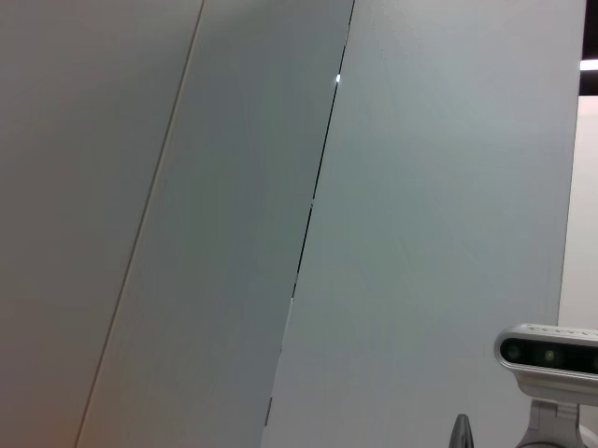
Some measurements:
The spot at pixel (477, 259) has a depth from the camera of 0.85 meters.
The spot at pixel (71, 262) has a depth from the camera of 0.53 meters.
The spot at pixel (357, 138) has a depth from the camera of 1.01 meters.
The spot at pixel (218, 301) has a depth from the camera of 0.75 meters.
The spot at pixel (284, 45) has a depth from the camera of 0.87 meters.
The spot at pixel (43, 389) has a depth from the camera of 0.51 meters.
